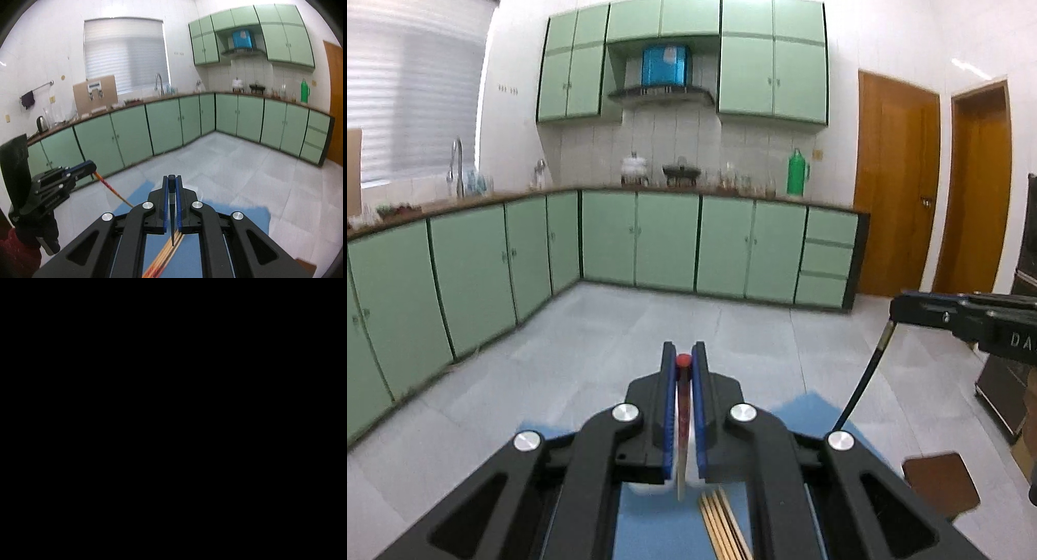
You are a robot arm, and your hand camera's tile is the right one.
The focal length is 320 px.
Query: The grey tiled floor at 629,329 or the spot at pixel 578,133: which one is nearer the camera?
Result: The grey tiled floor at 629,329
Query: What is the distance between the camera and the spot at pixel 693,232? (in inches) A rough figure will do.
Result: 87 inches
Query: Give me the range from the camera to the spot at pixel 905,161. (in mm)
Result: 2194 millimetres
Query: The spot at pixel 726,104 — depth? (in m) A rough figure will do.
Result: 1.96 metres
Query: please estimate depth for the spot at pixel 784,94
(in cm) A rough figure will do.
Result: 185 centimetres
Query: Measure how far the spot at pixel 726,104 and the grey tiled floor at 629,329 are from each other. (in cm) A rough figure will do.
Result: 164 centimetres
